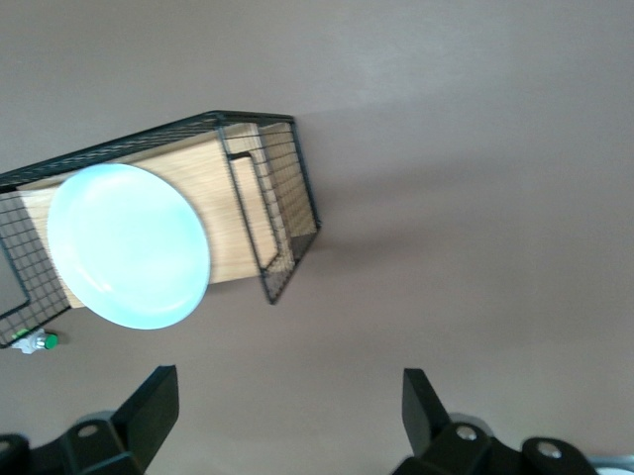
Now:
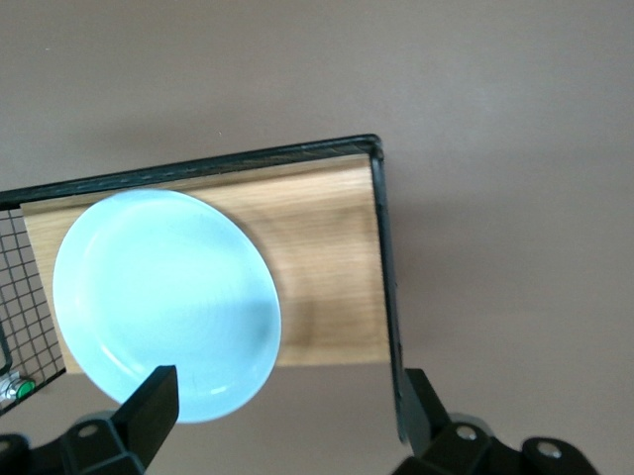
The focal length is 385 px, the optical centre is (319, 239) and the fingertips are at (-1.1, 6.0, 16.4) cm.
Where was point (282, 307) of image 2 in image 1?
[209, 239]
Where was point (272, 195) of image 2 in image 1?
[191, 158]
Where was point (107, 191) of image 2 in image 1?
[75, 171]
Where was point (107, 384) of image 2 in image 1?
[103, 312]
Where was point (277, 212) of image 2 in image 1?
[196, 170]
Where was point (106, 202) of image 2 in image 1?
[75, 178]
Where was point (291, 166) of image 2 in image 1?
[196, 137]
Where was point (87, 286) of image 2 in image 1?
[73, 238]
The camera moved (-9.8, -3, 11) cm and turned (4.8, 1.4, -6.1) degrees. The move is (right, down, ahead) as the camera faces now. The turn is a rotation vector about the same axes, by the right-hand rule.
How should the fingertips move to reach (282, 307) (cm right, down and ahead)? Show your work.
In image 1: (209, 239)
Lens distortion: small
Without the rotation = (209, 239) rotated by (-4.8, -1.4, 6.1) degrees = (197, 259)
Parallax in x = 197 - 282 = -85 px
Pixels from centre = 197 - 319 = -122 px
Depth = (focal length * move right - pixels from centre * move ahead) / parallax = (385 * (-9.8) - (-122) * 11) / (-85) = (-3773 - (-1342)) / (-85) = -2431 / (-85) = 28.6 cm
Right of the camera = (x - centre x) * depth / focal length = (282 - 319) * 28.6 / 385 = -2.7 cm
Down from the camera = (y - centre y) * depth / focal length = (307 - 239) * 28.6 / 385 = 5.1 cm
Offset = (right, down, depth) - fingertips = (-2.7, 5.1, 28.6) - (-1.1, 6.0, 16.4) = (-1.6, -0.9, 12.2) cm
Would closing now pinch that exact spot? no
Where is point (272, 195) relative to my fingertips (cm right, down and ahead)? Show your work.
In image 1: (191, 158)
Lens distortion: small
Without the rotation = (191, 158) rotated by (-4.8, -1.4, 6.1) degrees = (190, 177)
Parallax in x = 190 - 272 = -82 px
Pixels from centre = 190 - 319 = -129 px
Depth = (focal length * move right - pixels from centre * move ahead) / parallax = (385 * (-9.8) - (-129) * 11) / (-82) = (-3773 - (-1419)) / (-82) = -2354 / (-82) = 28.7 cm
Right of the camera = (x - centre x) * depth / focal length = (272 - 319) * 28.7 / 385 = -3.5 cm
Down from the camera = (y - centre y) * depth / focal length = (195 - 239) * 28.7 / 385 = -3.3 cm
Offset = (right, down, depth) - fingertips = (-3.5, -3.3, 28.7) - (-1.1, 6.0, 16.4) = (-2.4, -9.3, 12.3) cm
Would closing now pinch that exact spot? no
